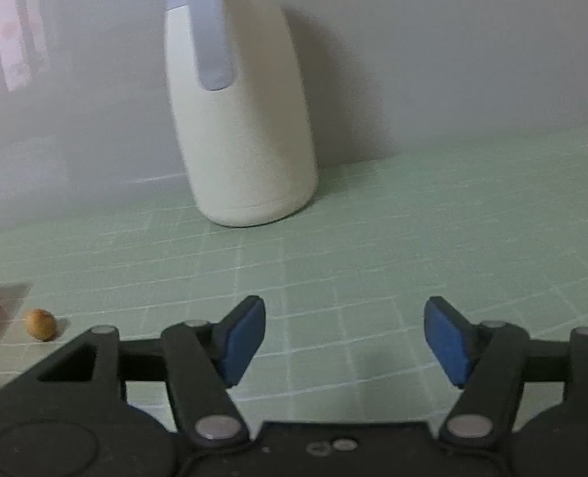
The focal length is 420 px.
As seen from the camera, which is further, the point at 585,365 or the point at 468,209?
the point at 468,209

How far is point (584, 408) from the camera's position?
5.3 cm

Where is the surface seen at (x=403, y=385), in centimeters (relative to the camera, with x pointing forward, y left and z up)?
(22.7, -6.0, -8.4)

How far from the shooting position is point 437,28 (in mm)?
437

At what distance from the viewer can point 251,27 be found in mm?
331

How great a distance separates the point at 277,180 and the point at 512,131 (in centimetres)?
33.0

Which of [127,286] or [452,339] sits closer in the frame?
[452,339]

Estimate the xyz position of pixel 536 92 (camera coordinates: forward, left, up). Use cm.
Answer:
(47.1, -31.5, 18.9)

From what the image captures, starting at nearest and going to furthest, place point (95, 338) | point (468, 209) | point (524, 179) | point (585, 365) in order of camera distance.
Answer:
point (585, 365) < point (95, 338) < point (468, 209) < point (524, 179)

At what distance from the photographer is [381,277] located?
31.5 centimetres

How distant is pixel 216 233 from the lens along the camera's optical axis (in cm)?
41.8

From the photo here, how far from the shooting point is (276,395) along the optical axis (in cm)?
23.9

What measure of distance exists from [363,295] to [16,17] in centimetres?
54.0

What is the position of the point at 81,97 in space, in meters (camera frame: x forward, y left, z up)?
(0.474, 0.276, 0.172)

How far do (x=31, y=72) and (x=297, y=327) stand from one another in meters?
0.48

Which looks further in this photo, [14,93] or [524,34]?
[14,93]

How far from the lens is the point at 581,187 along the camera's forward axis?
362mm

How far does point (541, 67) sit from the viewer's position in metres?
0.45

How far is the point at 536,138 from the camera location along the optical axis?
48.5cm

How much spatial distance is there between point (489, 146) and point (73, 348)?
1.677ft

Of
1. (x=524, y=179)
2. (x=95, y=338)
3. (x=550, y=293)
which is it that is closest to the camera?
(x=95, y=338)

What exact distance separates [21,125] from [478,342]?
1.986 feet

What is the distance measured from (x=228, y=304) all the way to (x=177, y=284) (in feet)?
0.20
